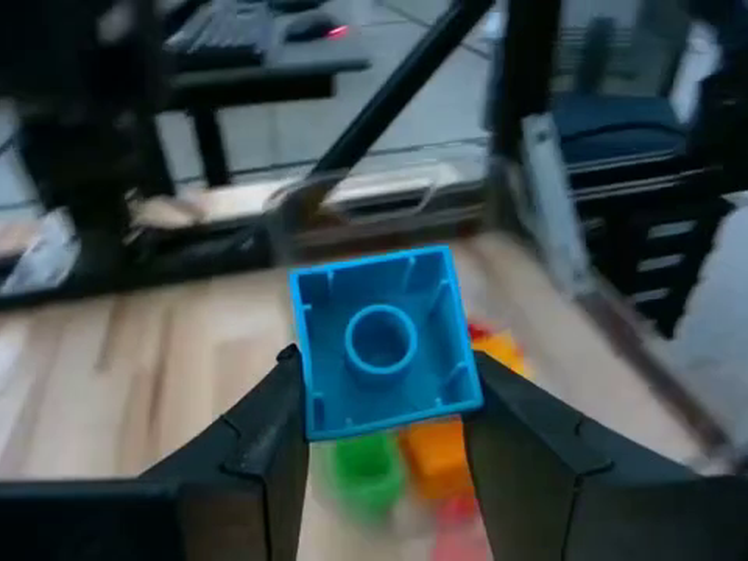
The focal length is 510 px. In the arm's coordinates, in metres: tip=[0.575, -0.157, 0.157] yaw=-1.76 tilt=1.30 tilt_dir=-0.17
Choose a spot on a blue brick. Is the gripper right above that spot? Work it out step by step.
Blue brick: pixel (382, 342)
Where the gripper would land: (387, 373)
Gap right in the picture ≈ -0.001 m
Gap up in the picture ≈ -0.002 m
Picture right, in the arm's axes = (cos(yaw), sin(yaw)) = (cos(-1.76), sin(-1.76)) = (-0.188, -0.982)
Picture up, in the arm's axes = (-sin(yaw), cos(yaw)) = (0.982, -0.188)
Move = gap right * picture right + gap up * picture up = -0.001 * (-0.188, -0.982) + (-0.002) * (0.982, -0.188) = (-0.002, 0.001) m
New position = tip + move = (0.575, -0.157) + (-0.002, 0.001) = (0.573, -0.156) m
Length of the move = sqrt((-0.002)^2 + 0.001^2) = 0.002 m
Lined up (within 0.02 m)? 0.002 < 0.02, so yes
